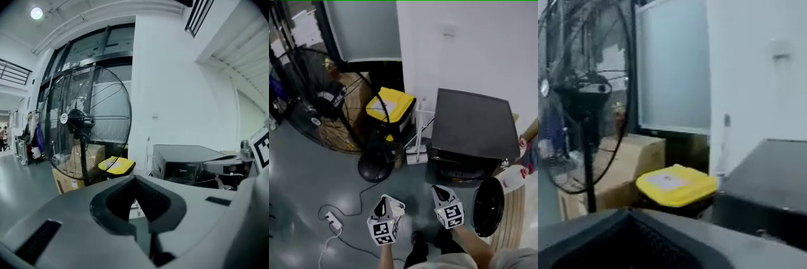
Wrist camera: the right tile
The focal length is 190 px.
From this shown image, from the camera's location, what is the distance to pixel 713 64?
1.032 metres

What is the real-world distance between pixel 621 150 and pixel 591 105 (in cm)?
78.7

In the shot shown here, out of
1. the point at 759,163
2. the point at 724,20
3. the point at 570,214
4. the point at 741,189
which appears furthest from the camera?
the point at 570,214

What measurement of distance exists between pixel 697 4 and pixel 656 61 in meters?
0.619

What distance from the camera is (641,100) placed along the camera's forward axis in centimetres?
187.5

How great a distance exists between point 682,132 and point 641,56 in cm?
87.9

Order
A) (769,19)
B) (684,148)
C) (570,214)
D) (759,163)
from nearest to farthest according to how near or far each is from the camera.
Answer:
(759,163) < (769,19) < (570,214) < (684,148)

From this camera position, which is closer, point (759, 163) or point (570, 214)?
point (759, 163)

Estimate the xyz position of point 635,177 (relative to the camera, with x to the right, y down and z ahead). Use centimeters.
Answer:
(-25.2, 29.7, 125.9)

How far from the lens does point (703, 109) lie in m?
1.503

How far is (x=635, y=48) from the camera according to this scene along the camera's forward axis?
1780 mm

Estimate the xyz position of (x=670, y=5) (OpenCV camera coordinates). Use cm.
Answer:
(2.6, -116.7, 149.3)

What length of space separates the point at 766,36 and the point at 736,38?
0.163 m

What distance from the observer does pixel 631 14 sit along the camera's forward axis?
5.441 ft

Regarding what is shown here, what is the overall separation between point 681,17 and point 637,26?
0.527m

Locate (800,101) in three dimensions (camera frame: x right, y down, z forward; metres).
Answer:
(0.614, -0.144, 0.832)

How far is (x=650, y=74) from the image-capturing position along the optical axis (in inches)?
68.80

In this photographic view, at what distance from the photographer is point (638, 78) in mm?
1845

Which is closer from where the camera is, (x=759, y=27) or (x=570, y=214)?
(x=759, y=27)

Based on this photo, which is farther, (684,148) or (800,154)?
(684,148)

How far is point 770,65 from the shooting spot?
0.878 m

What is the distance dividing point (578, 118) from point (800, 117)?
0.994m

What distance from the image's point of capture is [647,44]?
1.711 m
